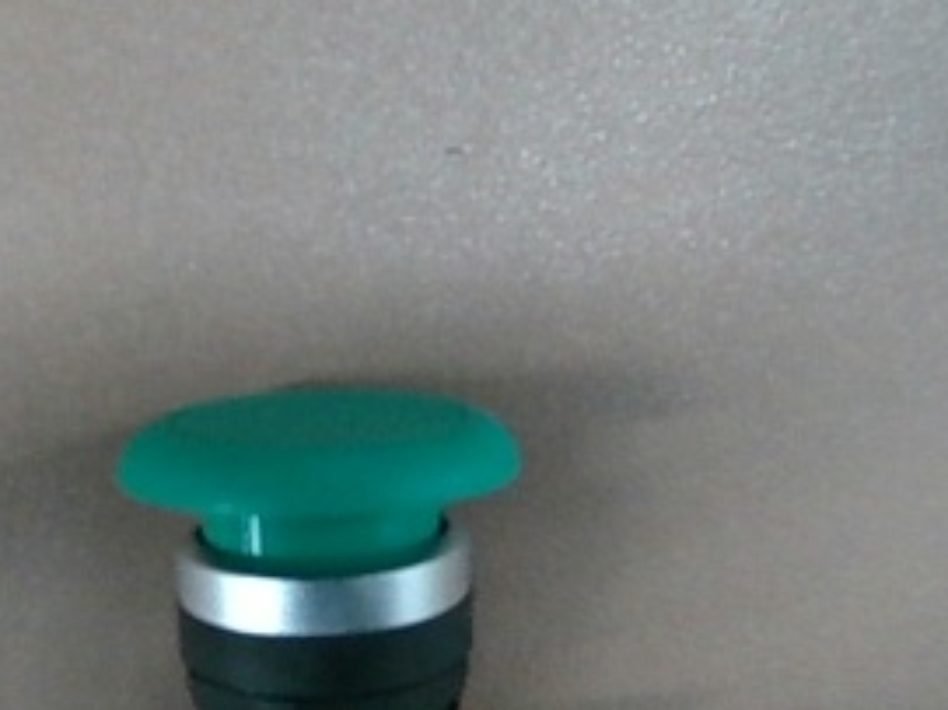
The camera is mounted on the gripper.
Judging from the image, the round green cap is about 0.04 m long.
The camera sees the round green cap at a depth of 0.13 m.
